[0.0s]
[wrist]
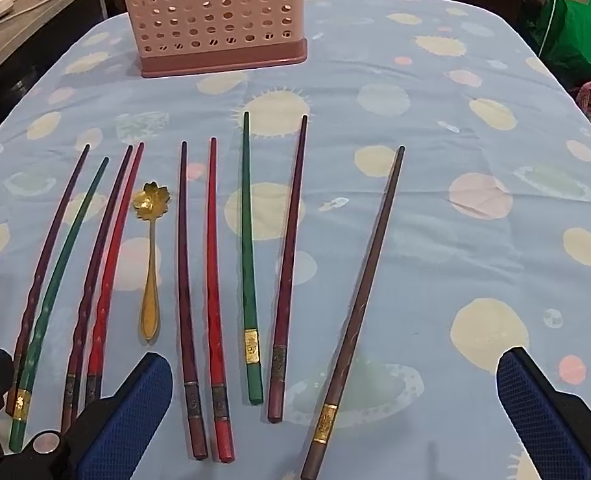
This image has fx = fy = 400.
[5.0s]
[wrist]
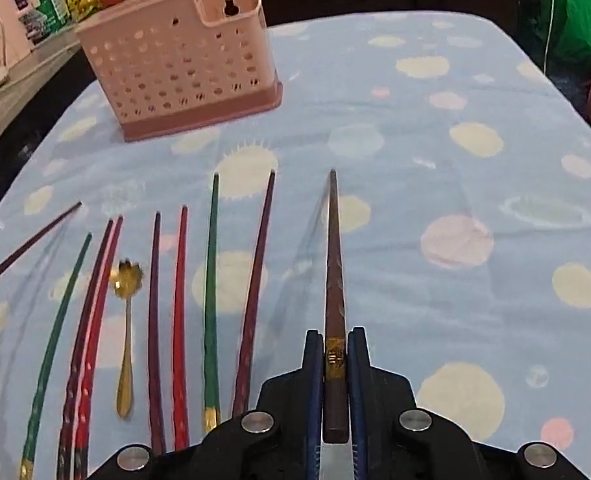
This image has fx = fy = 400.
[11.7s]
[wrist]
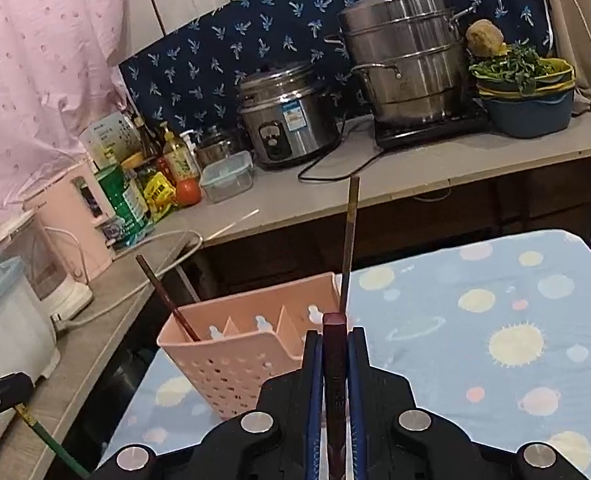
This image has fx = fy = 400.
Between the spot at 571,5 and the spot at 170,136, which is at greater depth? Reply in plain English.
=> Probably the spot at 170,136.
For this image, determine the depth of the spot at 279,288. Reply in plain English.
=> Maybe 393 mm.
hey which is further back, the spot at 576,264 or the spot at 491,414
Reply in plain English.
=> That would be the spot at 576,264.
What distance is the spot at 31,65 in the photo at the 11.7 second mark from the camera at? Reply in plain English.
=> Maybe 933 mm.
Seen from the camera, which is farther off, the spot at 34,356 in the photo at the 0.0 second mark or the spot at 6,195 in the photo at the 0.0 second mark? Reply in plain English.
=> That would be the spot at 6,195 in the photo at the 0.0 second mark.
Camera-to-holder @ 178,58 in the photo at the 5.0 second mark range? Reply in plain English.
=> 352 mm.
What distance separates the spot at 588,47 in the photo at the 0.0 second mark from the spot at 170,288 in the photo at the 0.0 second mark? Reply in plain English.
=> Looks like 1156 mm.
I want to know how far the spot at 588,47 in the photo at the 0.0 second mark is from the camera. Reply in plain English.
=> Roughly 780 mm.
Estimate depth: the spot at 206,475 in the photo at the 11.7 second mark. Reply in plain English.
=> 62 mm or so.
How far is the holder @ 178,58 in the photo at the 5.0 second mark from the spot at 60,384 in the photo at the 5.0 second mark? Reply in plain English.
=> I'd say 303 mm.
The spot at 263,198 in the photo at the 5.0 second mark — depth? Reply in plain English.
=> The spot at 263,198 in the photo at the 5.0 second mark sits about 314 mm away.
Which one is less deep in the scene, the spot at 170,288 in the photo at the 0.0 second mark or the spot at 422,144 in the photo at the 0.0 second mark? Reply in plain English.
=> That's the spot at 170,288 in the photo at the 0.0 second mark.
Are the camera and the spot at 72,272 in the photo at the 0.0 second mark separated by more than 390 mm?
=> no
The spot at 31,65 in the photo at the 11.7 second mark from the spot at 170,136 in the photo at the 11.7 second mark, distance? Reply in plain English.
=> It's about 531 mm.
